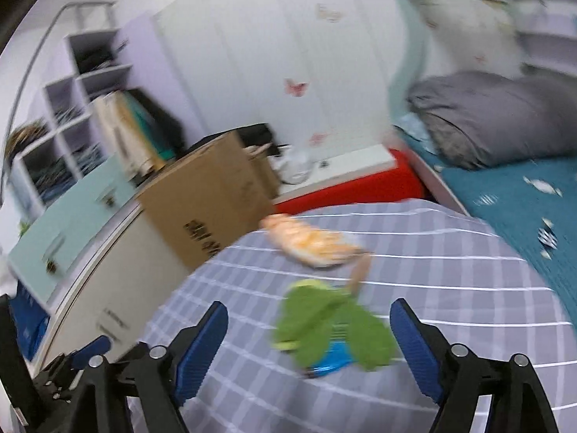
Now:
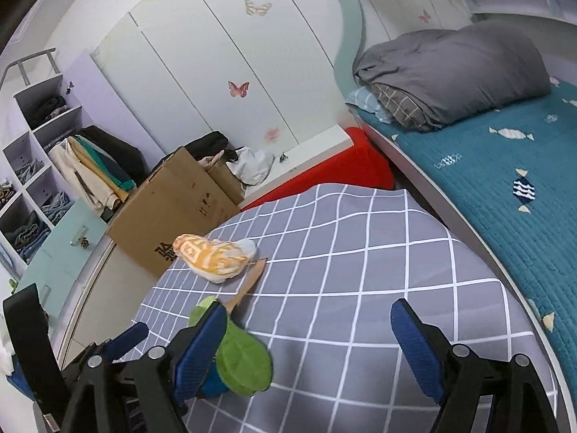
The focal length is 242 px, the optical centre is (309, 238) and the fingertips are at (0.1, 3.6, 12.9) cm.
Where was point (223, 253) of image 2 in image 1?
[334, 240]
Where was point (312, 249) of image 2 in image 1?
[416, 251]
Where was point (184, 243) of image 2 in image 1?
[283, 223]
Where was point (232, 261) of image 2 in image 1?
[343, 249]
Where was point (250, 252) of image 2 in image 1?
[359, 244]
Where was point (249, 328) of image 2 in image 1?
[372, 311]
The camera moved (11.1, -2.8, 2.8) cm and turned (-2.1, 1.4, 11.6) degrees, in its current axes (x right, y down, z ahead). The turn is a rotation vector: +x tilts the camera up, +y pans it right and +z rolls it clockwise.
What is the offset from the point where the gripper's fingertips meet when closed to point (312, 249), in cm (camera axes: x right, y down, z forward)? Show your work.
Match in image 1: (416, 251)
Lens distortion: too large to triangulate
Estimated depth ≈ 22.4 cm
Right of the camera = (x - centre x) * depth / focal length = (312 - 309) * 22.4 / 242 = 0.3 cm
Down from the camera = (y - centre y) * depth / focal length = (249 - 238) * 22.4 / 242 = 1.0 cm
Offset = (right, down, depth) - fingertips = (0.3, 1.0, 22.4) - (0.1, 3.6, 12.9) = (0.2, -2.6, 9.5) cm
If I closed now, would that point be between the fingertips? no
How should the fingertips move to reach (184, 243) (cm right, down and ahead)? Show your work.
Match in image 1: (283, 223)
Lens distortion: too large to triangulate
Estimated depth ≈ 27.5 cm
Right of the camera ≈ -15.7 cm
Down from the camera ≈ 0.6 cm
Offset = (right, down, depth) - fingertips = (-15.7, 0.6, 27.5) - (0.1, 3.6, 12.9) = (-15.8, -3.0, 14.6) cm
If I closed now, would that point be between the fingertips? no
